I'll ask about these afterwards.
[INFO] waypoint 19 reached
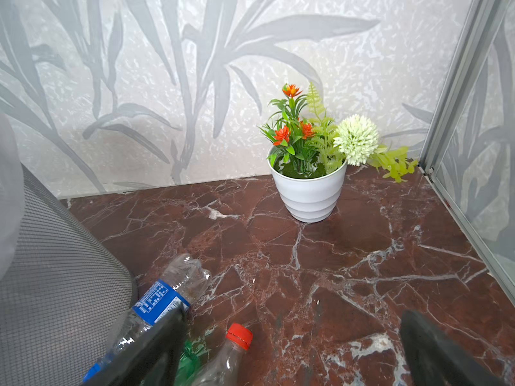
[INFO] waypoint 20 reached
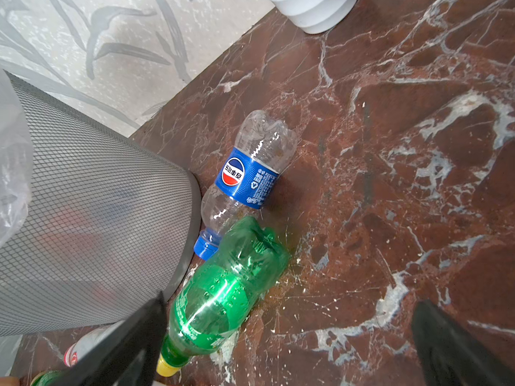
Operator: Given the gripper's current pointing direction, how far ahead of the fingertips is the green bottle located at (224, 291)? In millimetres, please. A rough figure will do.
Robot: 82mm
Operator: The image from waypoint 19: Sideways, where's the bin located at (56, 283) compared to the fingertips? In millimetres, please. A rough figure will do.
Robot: Left by 214mm
